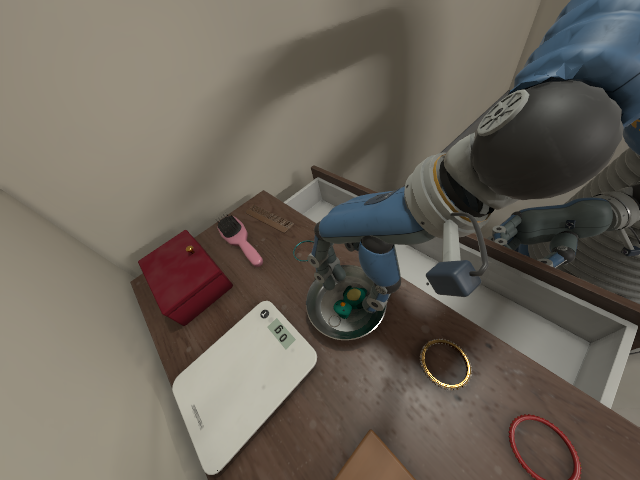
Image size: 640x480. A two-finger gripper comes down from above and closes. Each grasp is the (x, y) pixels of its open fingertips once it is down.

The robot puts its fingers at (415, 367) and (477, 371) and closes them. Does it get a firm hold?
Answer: Yes

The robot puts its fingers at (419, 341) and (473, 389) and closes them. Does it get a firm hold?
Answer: Yes

